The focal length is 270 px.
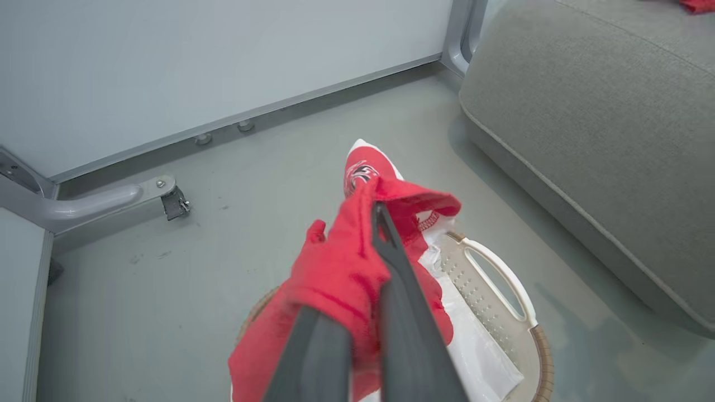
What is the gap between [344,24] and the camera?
1.853 feet

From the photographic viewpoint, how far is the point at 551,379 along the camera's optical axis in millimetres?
256

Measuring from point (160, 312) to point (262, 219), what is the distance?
22.3 cm

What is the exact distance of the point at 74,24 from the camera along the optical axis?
365 millimetres

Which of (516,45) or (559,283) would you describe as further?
(559,283)

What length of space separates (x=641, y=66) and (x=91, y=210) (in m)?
0.806

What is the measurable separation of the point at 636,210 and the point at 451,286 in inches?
10.02

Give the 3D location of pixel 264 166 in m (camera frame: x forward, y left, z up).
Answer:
(0.613, 0.210, 0.057)

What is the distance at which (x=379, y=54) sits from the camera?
65.8cm

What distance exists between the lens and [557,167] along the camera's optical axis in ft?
1.344

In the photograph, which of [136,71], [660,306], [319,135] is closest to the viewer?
[660,306]

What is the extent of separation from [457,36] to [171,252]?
2.711ft

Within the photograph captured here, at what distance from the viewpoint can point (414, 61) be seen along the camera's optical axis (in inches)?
28.61

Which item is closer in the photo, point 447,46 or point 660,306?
point 660,306

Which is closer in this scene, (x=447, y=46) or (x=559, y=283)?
(x=559, y=283)

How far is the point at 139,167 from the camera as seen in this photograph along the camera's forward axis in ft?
2.013

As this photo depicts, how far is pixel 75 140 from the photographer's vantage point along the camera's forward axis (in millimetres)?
473

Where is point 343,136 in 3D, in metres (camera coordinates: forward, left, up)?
(0.668, 0.035, 0.134)

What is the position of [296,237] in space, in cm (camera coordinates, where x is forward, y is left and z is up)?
(51.2, 11.5, -8.6)

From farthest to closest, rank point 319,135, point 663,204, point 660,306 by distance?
point 319,135, point 660,306, point 663,204

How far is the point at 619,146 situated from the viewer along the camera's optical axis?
1.065ft

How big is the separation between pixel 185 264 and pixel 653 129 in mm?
701

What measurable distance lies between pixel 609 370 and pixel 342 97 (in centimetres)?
76.9
